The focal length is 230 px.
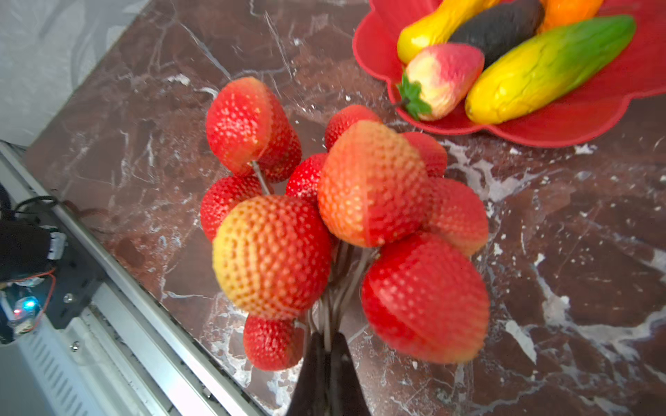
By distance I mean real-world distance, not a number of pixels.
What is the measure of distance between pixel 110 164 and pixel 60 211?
0.292ft

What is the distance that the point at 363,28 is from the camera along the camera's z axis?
0.232 meters

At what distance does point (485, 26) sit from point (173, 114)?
38.2 centimetres

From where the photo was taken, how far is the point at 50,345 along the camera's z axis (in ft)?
0.865

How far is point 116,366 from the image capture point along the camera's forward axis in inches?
9.43

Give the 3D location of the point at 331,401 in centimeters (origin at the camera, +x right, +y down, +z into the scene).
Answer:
(0.2, 4.8, 6.3)

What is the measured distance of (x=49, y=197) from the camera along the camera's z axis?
1.105 ft

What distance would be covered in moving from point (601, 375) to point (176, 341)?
0.341 meters

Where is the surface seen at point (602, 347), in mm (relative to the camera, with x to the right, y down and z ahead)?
(190, 88, 160)

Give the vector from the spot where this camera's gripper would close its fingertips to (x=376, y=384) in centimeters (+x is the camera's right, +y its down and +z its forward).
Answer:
(4.2, 7.8, 8.9)

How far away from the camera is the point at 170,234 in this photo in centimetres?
27.5

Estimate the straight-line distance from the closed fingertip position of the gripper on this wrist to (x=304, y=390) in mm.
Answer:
30

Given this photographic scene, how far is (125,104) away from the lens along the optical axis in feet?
1.225

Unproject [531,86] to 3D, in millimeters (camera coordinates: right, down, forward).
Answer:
(156, -86, 176)

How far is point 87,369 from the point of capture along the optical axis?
0.801ft

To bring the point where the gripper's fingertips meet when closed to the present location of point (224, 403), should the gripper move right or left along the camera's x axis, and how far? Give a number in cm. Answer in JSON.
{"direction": "left", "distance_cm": 8.7}

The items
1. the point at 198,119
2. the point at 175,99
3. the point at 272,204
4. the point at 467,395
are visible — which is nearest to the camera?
the point at 272,204

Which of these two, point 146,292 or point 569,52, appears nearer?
point 569,52

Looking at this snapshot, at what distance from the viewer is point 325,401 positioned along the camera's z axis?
0.065 m

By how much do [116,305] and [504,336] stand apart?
378mm

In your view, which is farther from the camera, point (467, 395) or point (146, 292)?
point (146, 292)

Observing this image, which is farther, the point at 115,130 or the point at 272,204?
the point at 115,130

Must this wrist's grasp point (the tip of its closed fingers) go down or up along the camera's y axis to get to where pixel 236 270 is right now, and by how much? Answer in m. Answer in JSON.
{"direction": "up", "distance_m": 0.034}

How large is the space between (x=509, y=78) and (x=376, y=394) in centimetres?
25.0

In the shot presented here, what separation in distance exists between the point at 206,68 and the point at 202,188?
18.9cm

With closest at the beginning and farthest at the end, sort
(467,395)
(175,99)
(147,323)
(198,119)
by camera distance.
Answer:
(467,395) → (147,323) → (198,119) → (175,99)

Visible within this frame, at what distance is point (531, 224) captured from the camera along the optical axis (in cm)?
19.1
